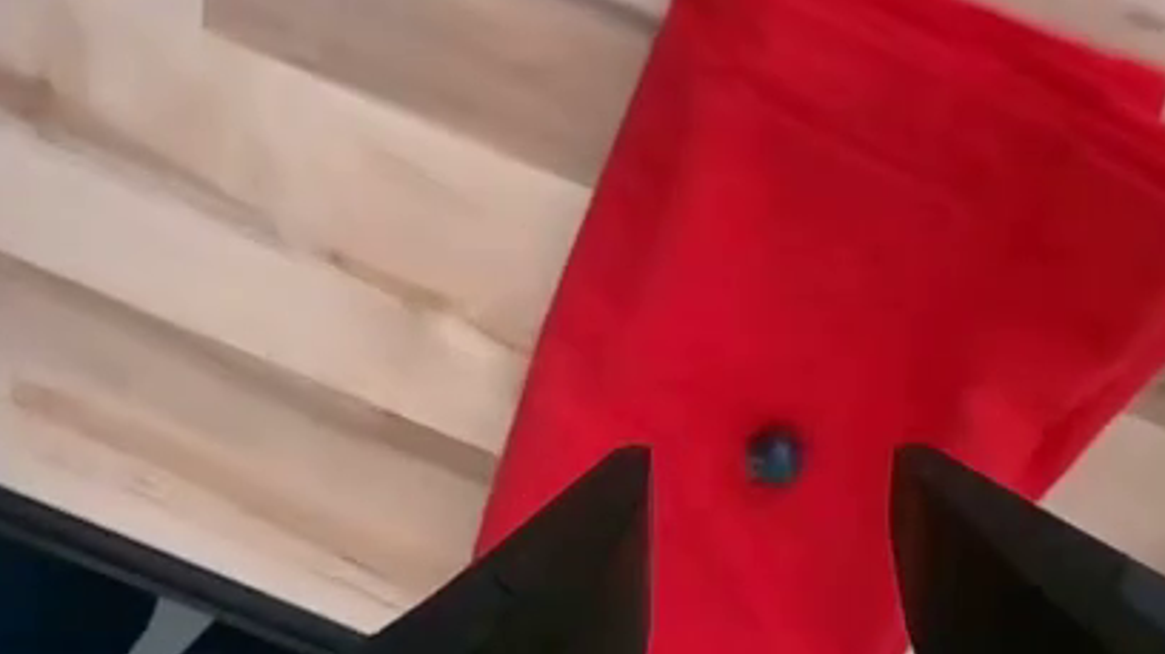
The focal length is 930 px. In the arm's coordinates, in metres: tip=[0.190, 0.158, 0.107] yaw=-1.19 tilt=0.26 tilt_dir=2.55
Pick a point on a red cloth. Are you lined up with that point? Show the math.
Red cloth: pixel (915, 249)
Where the gripper would land: (851, 180)
Offset right in the picture ≈ 0.015 m
Offset up in the picture ≈ -0.014 m
Picture right, in the arm's axes = (cos(yaw), sin(yaw)) = (cos(-1.19), sin(-1.19)) = (0.372, -0.928)
Picture up, in the arm's axes = (-sin(yaw), cos(yaw)) = (0.928, 0.372)
Move = offset right * picture right + offset up * picture up = 0.015 * (0.372, -0.928) + (-0.014) * (0.928, 0.372) = (-0.007, -0.019) m
Target = tip + move = (0.190, 0.158) + (-0.007, -0.019) = (0.183, 0.139) m
Distance to move = sqrt((-0.007)^2 + (-0.019)^2) = 0.02025 m
Lined up (within 0.02 m)? 0.02025 >= 0.02, so no
